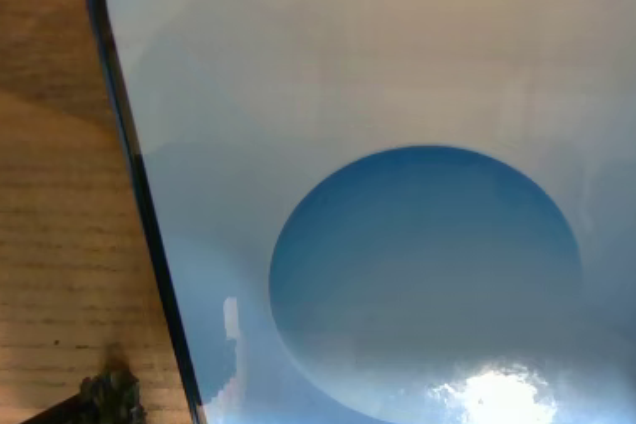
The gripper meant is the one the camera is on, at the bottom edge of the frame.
How far is the phone near [420, 101] from the fingertips, broken down into sideways, up-down and forward-back (mm)?
=> 5 millimetres right / 57 millimetres up / 4 millimetres back.
